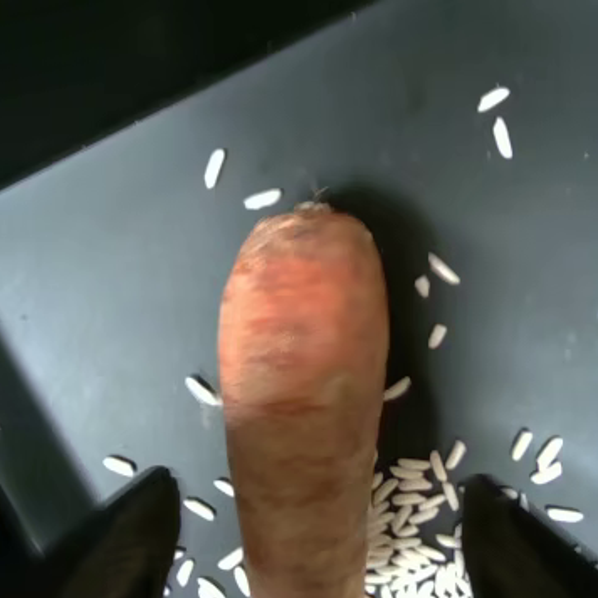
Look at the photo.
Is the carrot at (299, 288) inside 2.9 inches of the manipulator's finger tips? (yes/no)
yes
